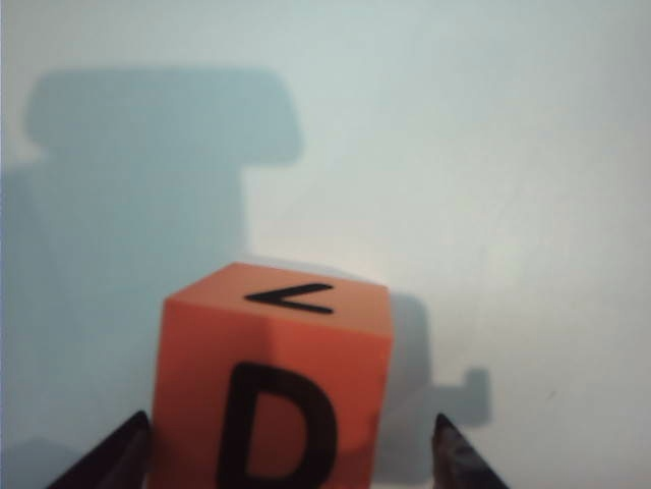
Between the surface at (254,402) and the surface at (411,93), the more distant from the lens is the surface at (411,93).
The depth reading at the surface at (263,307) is 10.2 cm.
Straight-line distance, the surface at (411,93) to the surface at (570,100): 4.6 cm.
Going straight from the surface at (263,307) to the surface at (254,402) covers 2.0 cm.
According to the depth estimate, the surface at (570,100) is 13.4 cm from the camera.
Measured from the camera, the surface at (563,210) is 13.8 cm away.
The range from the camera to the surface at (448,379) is 14.7 cm.
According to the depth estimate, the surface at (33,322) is 15.6 cm from the camera.
